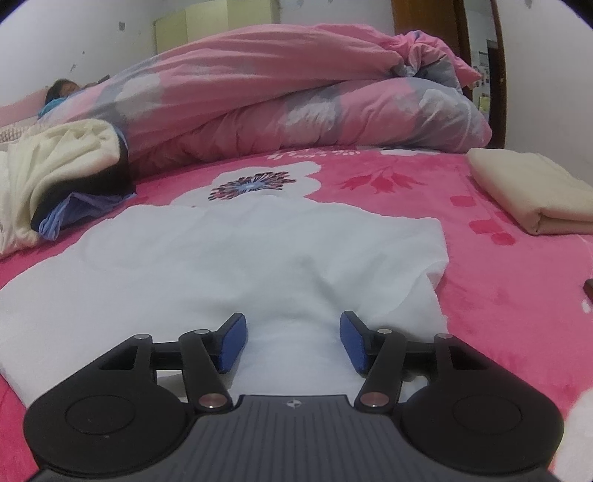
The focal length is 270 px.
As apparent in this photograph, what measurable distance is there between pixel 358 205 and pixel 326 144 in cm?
36.3

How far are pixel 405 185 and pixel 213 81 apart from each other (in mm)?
452

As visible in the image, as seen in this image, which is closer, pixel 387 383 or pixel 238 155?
pixel 387 383

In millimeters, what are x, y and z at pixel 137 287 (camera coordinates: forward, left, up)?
(166, 106, -22)

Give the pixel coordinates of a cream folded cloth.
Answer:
(537, 193)

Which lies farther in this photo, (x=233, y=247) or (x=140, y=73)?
(x=140, y=73)

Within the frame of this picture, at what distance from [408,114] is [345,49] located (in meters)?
0.22

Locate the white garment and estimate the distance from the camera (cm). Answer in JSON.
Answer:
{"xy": [237, 252], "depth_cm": 17.9}

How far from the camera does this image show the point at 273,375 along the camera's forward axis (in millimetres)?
113

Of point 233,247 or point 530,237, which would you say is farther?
point 530,237

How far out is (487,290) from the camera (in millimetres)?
165

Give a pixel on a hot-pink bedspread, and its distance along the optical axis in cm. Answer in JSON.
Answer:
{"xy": [500, 296], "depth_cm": 15.6}

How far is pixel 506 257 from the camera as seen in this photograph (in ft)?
0.65

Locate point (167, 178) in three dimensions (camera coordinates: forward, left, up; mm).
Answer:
(581, 295, 177)

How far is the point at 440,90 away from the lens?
0.57 meters

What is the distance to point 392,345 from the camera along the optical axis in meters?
0.08

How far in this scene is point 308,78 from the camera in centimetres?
56.2

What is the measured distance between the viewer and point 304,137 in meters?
0.61

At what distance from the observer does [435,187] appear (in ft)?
1.23

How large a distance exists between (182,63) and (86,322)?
591 millimetres
